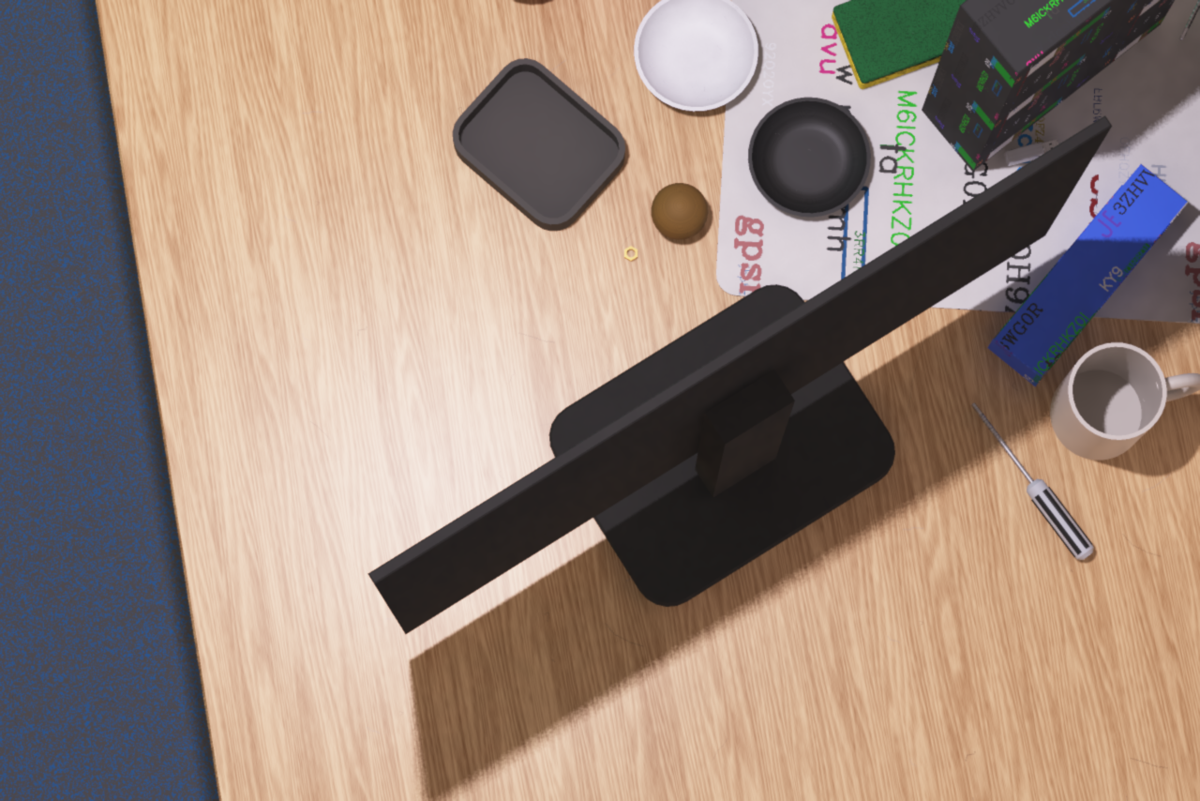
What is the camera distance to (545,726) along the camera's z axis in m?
2.548

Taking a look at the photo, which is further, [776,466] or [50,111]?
[50,111]

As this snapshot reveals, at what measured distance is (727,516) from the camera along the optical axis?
256.0 centimetres

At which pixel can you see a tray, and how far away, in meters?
(539, 144), 2.615 meters

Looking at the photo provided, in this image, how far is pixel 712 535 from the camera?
255.8cm

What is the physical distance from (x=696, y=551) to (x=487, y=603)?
0.524 feet

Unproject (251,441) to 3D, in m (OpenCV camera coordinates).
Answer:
(-0.260, 0.030, 2.583)

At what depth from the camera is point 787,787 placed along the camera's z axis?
8.337 ft

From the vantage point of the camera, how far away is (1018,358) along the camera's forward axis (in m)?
2.548

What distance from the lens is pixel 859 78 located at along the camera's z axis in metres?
2.603

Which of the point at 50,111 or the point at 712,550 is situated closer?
the point at 712,550

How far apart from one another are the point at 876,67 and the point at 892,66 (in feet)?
0.039

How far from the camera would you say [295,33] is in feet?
8.636

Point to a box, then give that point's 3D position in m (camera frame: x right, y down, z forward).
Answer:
(1087, 275), at (0.361, -0.093, 2.558)

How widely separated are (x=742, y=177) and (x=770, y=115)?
51mm

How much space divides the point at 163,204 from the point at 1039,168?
0.744 meters

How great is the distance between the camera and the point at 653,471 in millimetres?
2444

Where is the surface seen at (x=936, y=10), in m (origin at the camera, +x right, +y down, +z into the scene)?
(0.253, -0.293, 2.606)

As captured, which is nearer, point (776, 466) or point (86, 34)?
point (776, 466)
